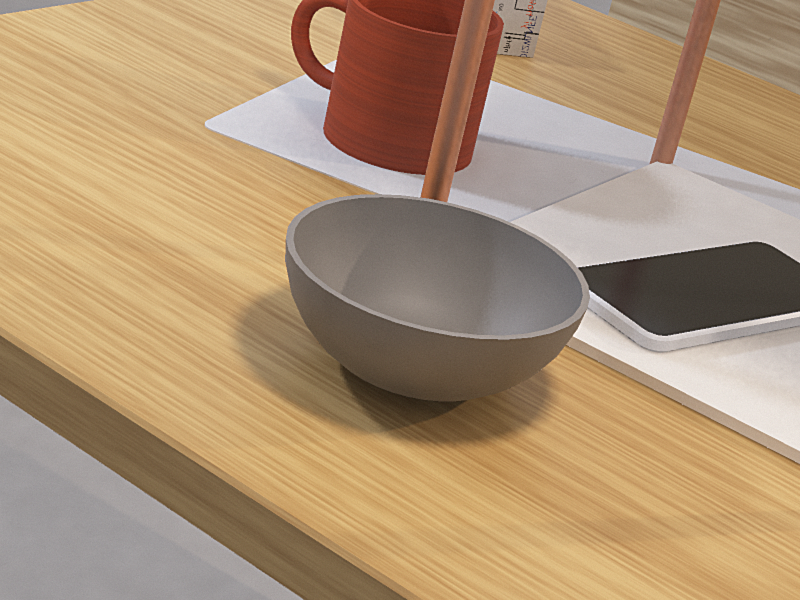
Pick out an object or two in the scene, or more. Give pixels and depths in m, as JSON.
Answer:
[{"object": "mug", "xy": [393, 78], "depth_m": 0.895}, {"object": "phone", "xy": [697, 295], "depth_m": 0.820}]

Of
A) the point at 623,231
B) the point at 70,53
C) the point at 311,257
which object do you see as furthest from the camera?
the point at 70,53

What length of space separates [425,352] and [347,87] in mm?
283

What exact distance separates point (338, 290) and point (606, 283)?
13.5 cm

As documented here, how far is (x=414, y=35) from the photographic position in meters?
0.883

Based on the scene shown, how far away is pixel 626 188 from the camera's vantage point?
3.102ft

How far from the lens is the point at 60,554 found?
2061 millimetres

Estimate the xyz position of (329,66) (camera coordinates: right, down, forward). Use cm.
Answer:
(-4.1, -13.6, 103.7)

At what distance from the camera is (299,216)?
726 millimetres

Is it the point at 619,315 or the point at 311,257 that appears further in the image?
the point at 619,315

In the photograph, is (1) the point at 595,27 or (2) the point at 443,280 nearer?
(2) the point at 443,280

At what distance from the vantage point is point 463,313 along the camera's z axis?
764 millimetres

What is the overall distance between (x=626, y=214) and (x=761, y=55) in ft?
2.161

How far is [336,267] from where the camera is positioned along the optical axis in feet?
2.467

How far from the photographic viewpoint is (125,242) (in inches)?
30.80

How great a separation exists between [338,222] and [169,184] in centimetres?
12.8

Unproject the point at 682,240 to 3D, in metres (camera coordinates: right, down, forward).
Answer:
(0.142, -0.030, 0.897)

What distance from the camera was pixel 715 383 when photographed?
2.503ft
